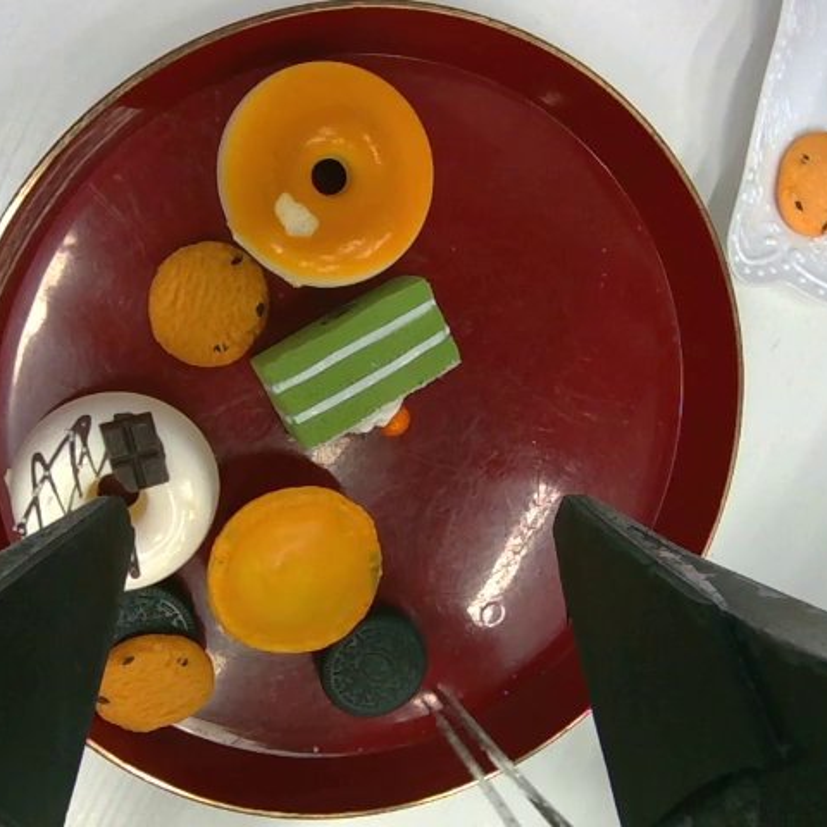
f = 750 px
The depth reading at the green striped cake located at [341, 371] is 252 mm.
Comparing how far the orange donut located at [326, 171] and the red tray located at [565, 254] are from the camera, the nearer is the orange donut.
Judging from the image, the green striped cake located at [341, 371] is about 65 mm long.
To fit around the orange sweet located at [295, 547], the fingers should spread 61 mm.
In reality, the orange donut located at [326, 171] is 69 mm wide.
